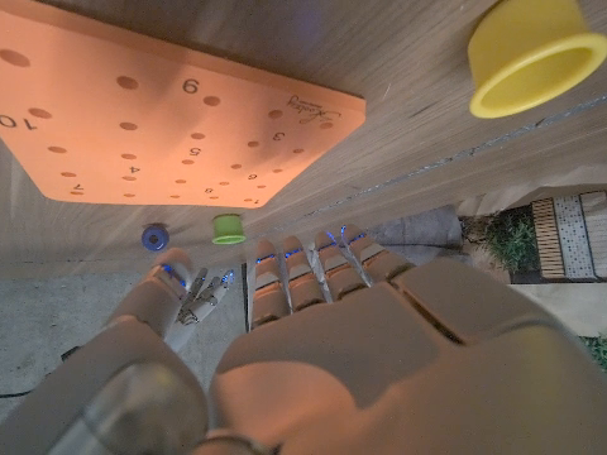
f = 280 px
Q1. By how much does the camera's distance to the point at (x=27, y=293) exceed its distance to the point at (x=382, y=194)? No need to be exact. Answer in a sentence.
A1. In this image, the point at (x=27, y=293) is behind the point at (x=382, y=194) by roughly 313 millimetres.

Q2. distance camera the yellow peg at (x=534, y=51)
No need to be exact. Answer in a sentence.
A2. The camera sees the yellow peg at (x=534, y=51) at a depth of 122 millimetres.

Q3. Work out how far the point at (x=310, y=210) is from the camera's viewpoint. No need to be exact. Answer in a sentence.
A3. The range from the camera to the point at (x=310, y=210) is 460 millimetres.

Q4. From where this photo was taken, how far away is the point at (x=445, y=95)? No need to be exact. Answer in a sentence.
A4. The depth of the point at (x=445, y=95) is 204 millimetres.

